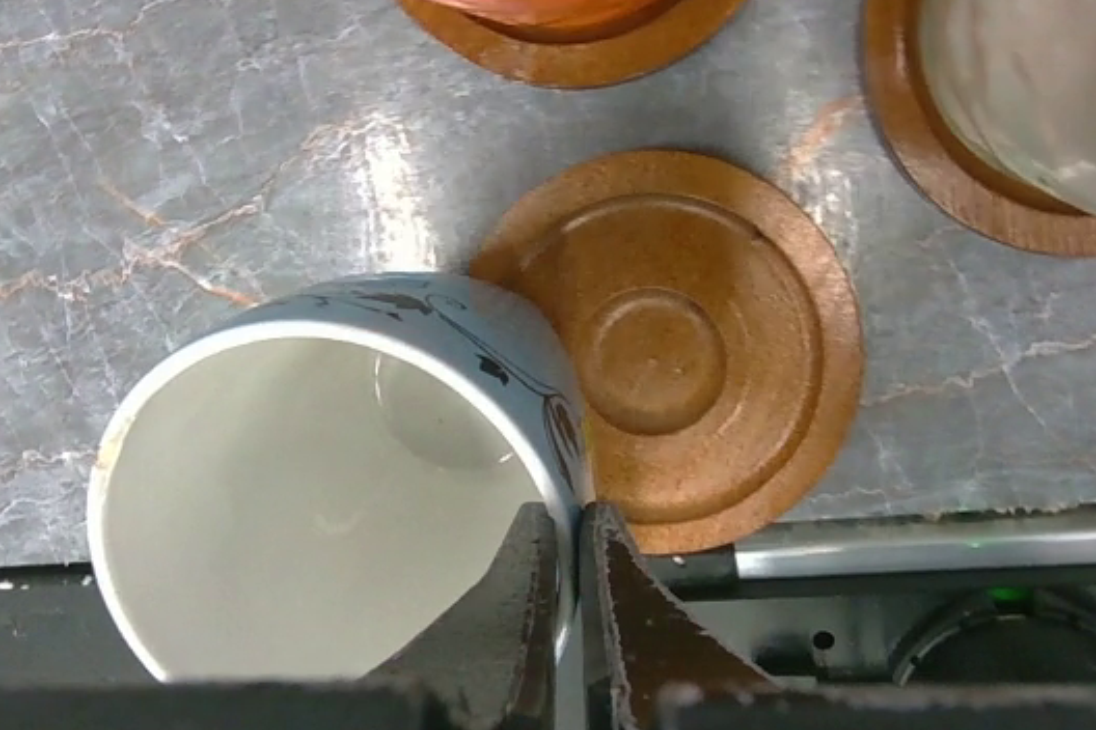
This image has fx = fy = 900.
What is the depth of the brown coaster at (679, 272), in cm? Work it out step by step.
Real size ≈ 10.5 cm
Edges: (594, 160), (791, 505)
Size in pixels = √((791 - 594)² + (505 - 160)²) = 397 px
Distance from the camera = focal length · real size / size in pixels = 900 · 10.5 / 397 = 23.8 cm
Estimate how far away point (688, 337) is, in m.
0.24
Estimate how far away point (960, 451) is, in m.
0.24
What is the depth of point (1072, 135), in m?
0.11
